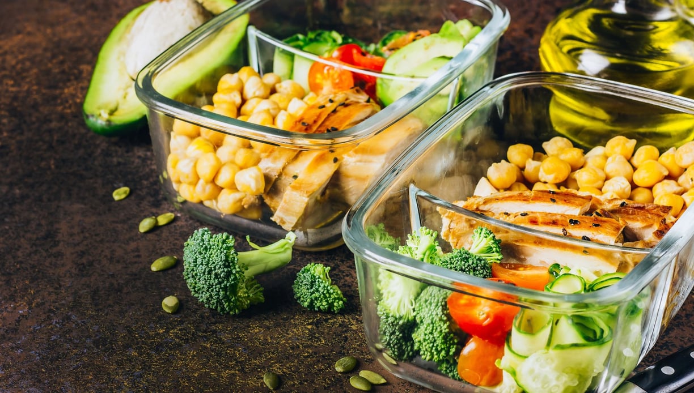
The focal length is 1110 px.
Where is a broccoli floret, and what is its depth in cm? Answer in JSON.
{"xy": [229, 269], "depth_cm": 49.2}
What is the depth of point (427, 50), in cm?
59.7
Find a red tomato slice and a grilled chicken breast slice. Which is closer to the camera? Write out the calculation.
Red tomato slice: pixel (482, 315), depth ≈ 42.0 cm
Grilled chicken breast slice: pixel (530, 203), depth ≈ 49.9 cm
Compare the depths: 42.0 < 49.9
Closer: red tomato slice
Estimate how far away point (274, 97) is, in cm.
57.9
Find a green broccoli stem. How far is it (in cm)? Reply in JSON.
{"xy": [267, 256], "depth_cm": 51.5}
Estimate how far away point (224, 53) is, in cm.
61.1
